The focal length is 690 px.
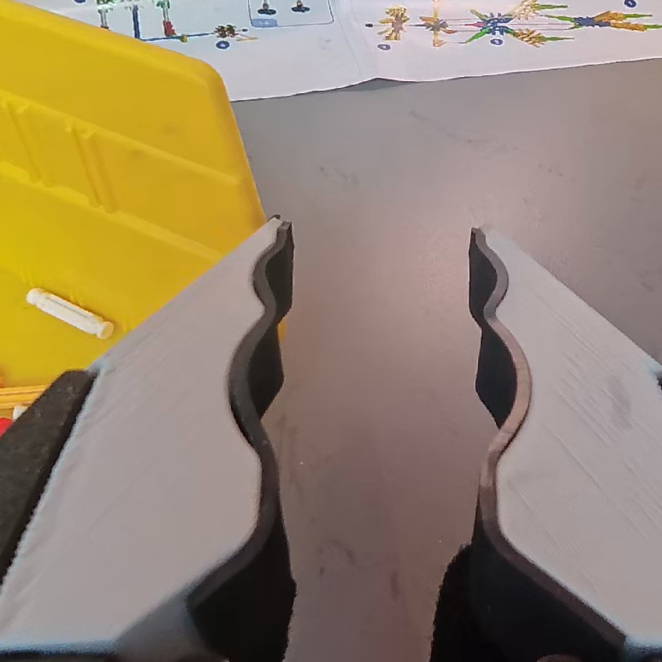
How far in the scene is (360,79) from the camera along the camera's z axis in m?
0.340

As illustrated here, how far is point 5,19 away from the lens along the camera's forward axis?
0.569 feet

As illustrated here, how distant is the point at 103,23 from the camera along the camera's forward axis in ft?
1.174

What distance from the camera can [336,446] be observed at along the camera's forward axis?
20.7 cm

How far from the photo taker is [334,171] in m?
0.294

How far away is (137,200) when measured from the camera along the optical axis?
0.626ft

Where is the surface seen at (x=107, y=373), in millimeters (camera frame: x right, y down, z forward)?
(-30, 5, 97)

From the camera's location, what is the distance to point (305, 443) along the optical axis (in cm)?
20.8

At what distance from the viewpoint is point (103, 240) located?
0.689ft

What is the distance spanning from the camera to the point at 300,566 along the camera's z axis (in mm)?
184
